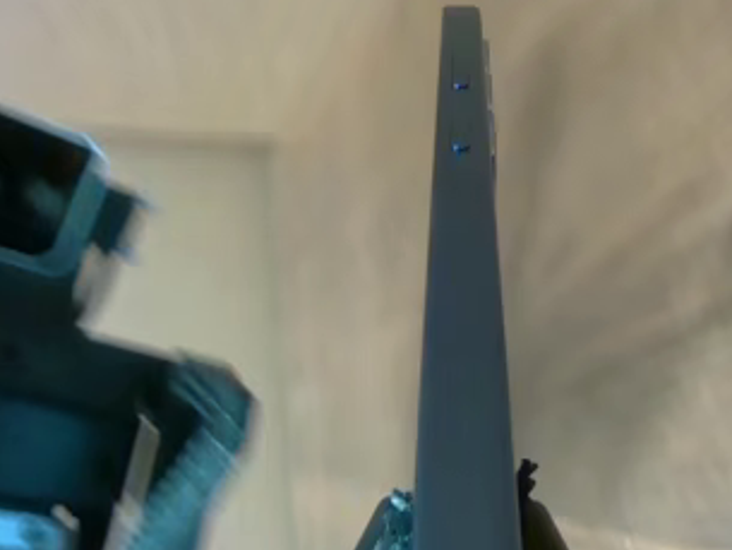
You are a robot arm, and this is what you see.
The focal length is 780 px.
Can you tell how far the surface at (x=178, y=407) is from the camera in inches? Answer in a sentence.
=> The surface at (x=178, y=407) appears at a camera distance of 9.3 inches.
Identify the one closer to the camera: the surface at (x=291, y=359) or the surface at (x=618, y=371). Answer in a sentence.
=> From the camera's viewpoint, the closer of the surface at (x=291, y=359) and the surface at (x=618, y=371) is the surface at (x=618, y=371).
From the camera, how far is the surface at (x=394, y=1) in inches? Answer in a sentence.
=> The depth at the surface at (x=394, y=1) is 20.0 inches.
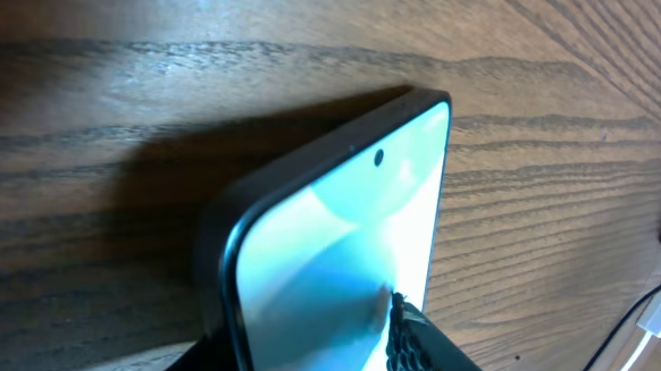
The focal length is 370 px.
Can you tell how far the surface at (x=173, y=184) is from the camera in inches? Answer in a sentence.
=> The surface at (x=173, y=184) appears at a camera distance of 2.8 inches.
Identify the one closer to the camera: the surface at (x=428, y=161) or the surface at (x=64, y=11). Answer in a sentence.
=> From the camera's viewpoint, the closer of the surface at (x=428, y=161) and the surface at (x=64, y=11) is the surface at (x=64, y=11).
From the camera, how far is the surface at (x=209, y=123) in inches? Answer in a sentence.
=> The depth at the surface at (x=209, y=123) is 2.8 inches.
